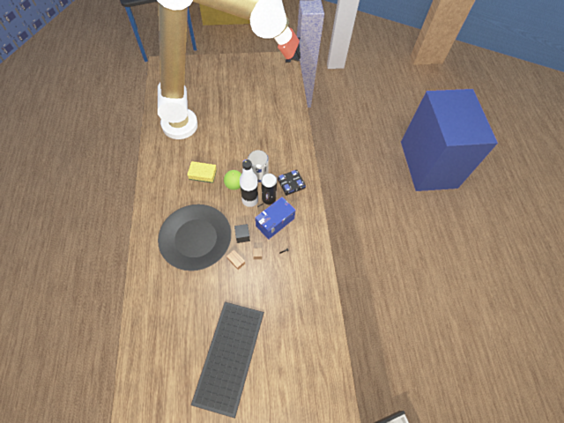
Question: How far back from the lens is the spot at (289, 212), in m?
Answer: 1.26

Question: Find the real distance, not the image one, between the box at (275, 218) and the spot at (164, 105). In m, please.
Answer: 0.57

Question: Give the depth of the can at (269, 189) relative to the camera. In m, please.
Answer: 1.25

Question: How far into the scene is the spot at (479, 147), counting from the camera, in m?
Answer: 1.95

